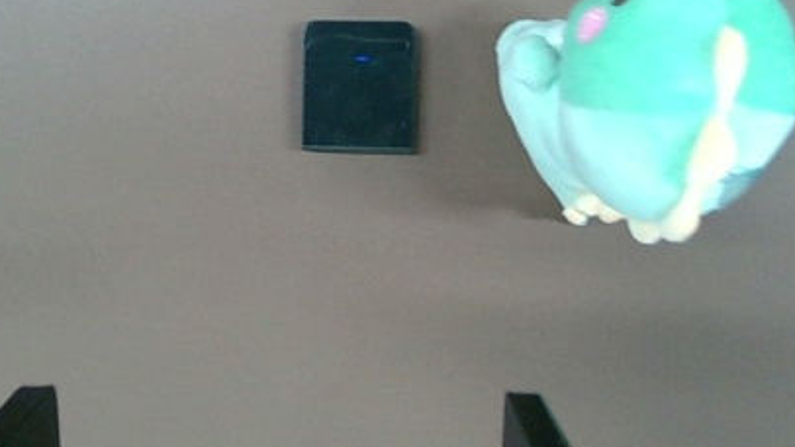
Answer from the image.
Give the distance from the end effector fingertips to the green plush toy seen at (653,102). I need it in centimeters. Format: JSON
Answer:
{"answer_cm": 22.6}
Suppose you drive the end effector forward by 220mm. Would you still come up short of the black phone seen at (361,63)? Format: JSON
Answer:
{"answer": true}
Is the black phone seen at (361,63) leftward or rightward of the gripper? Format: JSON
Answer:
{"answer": "right"}
